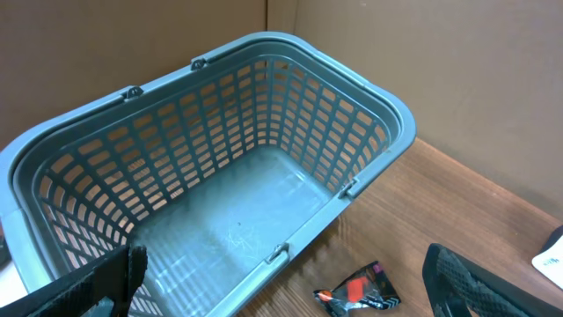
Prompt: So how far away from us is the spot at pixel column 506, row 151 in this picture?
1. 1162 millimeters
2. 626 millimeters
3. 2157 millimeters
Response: 2. 626 millimeters

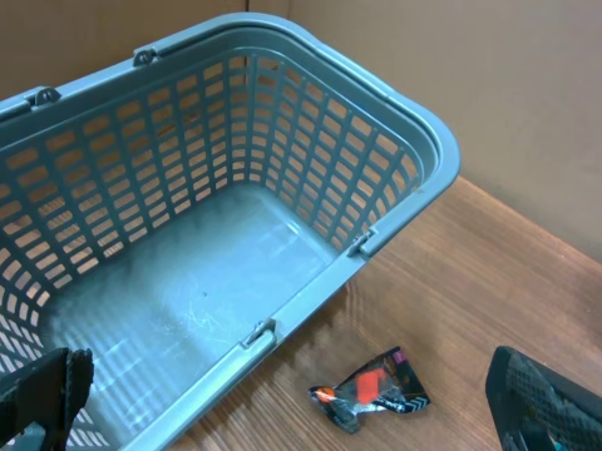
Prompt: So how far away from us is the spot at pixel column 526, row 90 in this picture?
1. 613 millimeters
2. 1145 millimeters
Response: 1. 613 millimeters

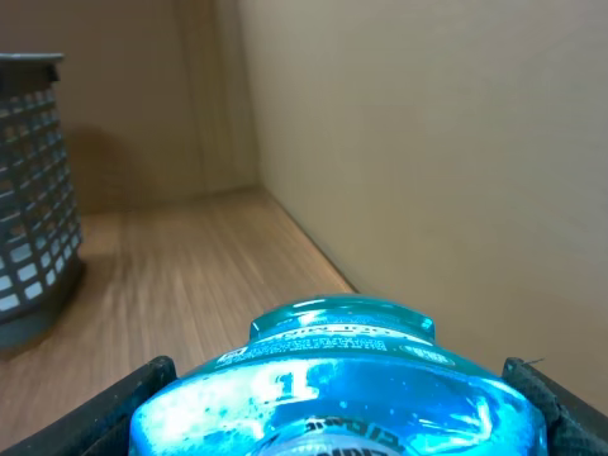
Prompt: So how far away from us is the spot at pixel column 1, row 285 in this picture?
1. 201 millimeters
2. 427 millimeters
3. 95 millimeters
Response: 2. 427 millimeters

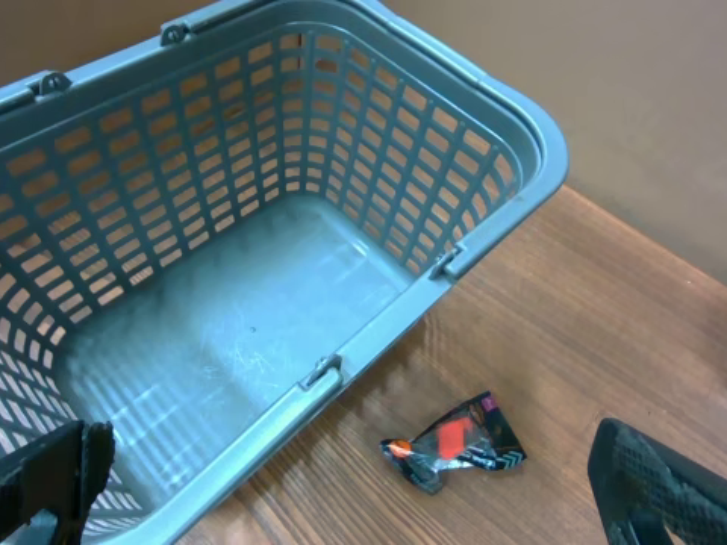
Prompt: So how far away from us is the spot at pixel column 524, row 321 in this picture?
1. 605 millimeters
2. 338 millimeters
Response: 1. 605 millimeters

